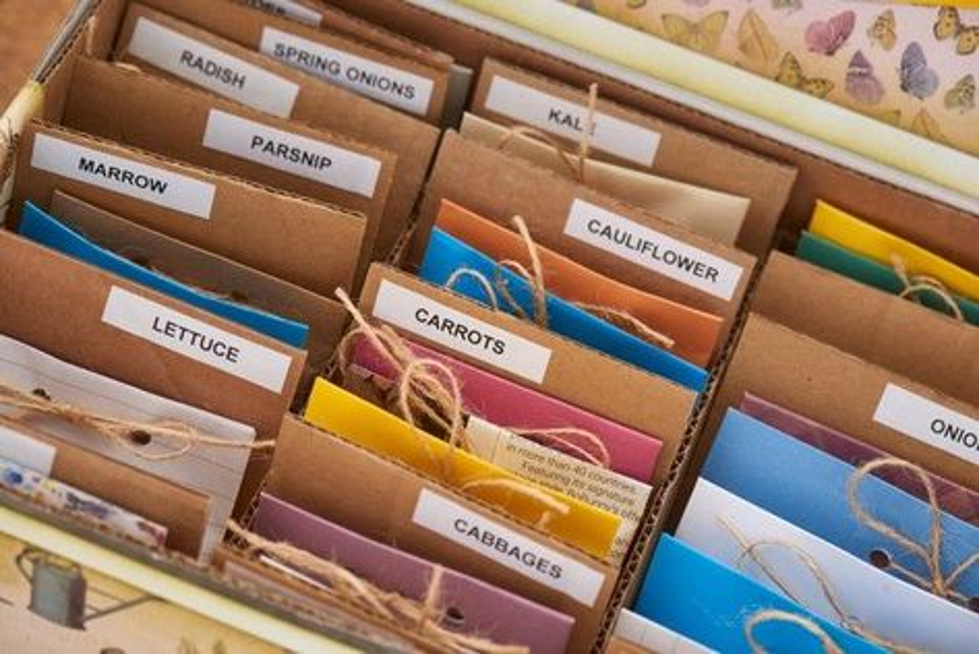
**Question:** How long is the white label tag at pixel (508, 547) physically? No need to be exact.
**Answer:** approximately 60 mm

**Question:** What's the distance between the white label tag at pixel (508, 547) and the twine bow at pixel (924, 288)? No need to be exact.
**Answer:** approximately 196 mm

